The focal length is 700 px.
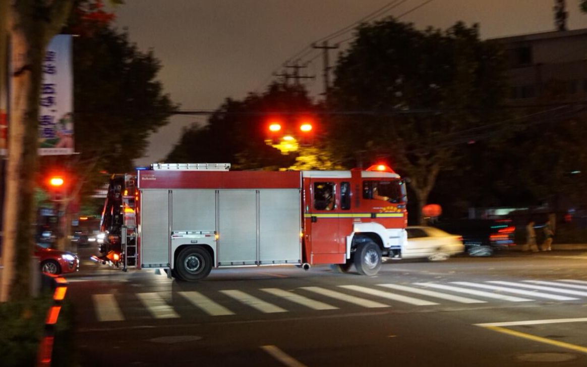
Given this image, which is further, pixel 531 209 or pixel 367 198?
pixel 531 209

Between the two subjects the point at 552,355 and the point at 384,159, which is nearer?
the point at 552,355

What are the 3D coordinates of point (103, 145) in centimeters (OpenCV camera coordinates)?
(-786, -156, 2908)

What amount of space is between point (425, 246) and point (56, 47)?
17394 mm

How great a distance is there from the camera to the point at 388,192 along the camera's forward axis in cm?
2155

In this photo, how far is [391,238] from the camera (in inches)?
838

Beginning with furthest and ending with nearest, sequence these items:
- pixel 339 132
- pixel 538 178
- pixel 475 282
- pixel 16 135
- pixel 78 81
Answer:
1. pixel 538 178
2. pixel 339 132
3. pixel 78 81
4. pixel 475 282
5. pixel 16 135

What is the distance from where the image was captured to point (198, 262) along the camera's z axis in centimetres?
1969

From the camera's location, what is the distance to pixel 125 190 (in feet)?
64.5

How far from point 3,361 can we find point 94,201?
4279cm

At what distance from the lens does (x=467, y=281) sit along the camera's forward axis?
61.7ft

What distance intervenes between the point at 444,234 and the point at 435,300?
12224 mm

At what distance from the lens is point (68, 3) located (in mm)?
8938

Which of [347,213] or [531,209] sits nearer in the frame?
[347,213]

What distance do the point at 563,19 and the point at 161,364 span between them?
219ft

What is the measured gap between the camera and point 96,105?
2755 centimetres

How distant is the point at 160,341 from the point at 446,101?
23.9 metres

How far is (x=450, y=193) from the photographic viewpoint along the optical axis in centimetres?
4884

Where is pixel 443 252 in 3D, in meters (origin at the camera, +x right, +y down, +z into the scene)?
(5.71, 2.64, 26.88)

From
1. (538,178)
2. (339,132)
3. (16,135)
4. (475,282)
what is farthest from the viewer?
(538,178)

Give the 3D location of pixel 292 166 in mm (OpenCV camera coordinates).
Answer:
(-36, -801, 33906)

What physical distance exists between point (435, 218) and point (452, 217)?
40.9ft

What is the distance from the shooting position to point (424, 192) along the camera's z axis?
35.2 metres
